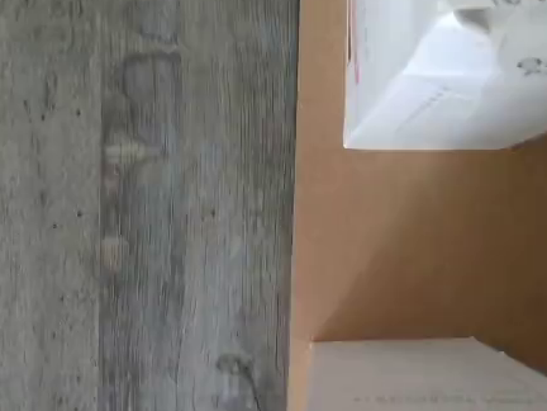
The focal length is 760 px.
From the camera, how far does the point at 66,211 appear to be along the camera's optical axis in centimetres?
37.4

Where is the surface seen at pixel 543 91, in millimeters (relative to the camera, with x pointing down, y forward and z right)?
(-25, 169, 60)

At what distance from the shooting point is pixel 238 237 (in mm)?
376

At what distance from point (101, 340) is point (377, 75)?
0.745 feet

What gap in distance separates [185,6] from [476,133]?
0.599ft

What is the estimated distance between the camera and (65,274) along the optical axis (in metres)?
0.373

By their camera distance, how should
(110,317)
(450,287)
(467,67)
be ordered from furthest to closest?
(110,317) > (450,287) > (467,67)

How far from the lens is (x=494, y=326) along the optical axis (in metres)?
0.301

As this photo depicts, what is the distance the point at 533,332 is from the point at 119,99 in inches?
8.64

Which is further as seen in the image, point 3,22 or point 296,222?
point 3,22

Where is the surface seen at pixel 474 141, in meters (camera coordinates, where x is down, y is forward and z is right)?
(-0.023, 0.276, 0.073)

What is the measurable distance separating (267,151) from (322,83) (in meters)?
0.077

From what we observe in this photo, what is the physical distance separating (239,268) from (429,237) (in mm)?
109

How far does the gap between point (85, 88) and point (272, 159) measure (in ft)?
0.318

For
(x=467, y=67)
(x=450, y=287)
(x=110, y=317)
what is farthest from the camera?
(x=110, y=317)

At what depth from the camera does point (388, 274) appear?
0.304 metres

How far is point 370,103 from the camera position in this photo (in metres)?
0.220

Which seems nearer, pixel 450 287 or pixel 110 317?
pixel 450 287

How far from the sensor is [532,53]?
0.137m

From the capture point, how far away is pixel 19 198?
374 mm

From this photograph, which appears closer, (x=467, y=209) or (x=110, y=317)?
(x=467, y=209)

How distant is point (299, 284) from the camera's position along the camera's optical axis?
1.002ft

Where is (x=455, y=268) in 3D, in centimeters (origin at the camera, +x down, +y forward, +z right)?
(2.5, 30.2, 7.3)
